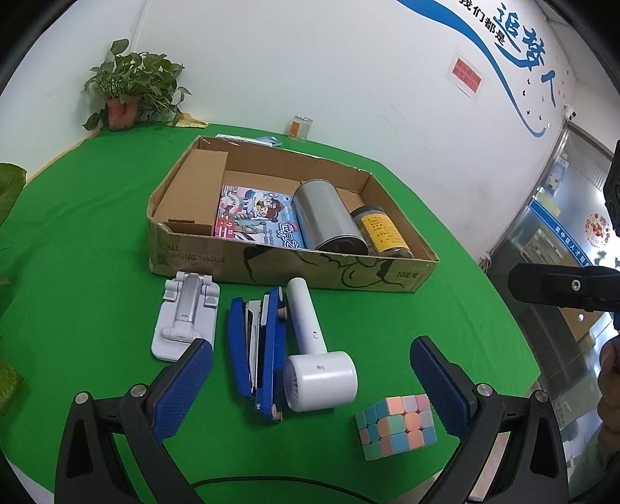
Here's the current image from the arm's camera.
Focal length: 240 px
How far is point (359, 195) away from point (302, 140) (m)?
About 0.525 m.
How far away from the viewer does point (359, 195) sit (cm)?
Point (359, 195) sits about 64.2 cm away.
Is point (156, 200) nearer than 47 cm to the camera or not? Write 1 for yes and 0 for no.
1
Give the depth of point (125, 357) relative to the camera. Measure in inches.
7.3 in.
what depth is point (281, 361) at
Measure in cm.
Roughly 23.0 cm.
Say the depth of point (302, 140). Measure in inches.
38.2 in or so.
